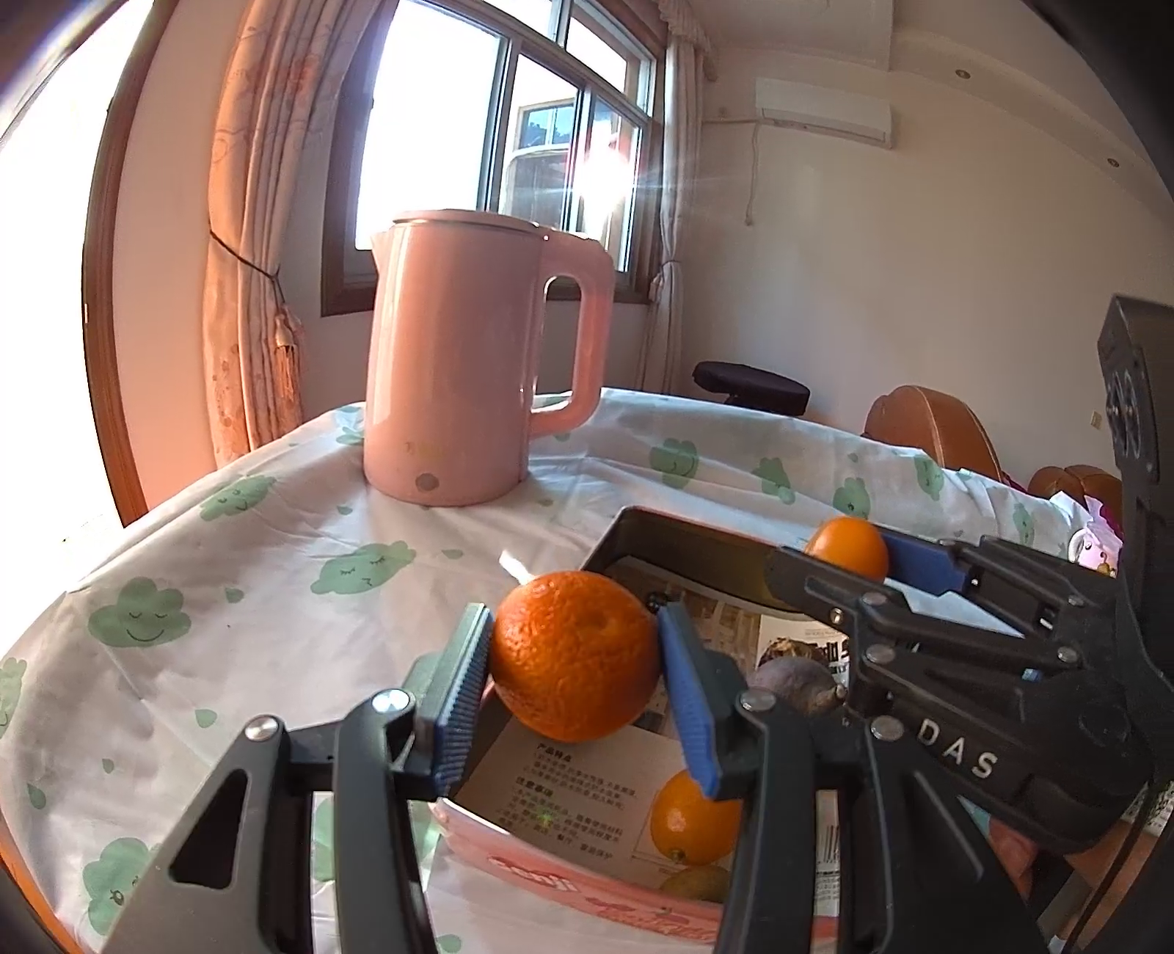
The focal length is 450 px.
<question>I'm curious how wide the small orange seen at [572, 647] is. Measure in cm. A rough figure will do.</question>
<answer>4</answer>
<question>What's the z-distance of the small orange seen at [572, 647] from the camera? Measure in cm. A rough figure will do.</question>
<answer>10</answer>
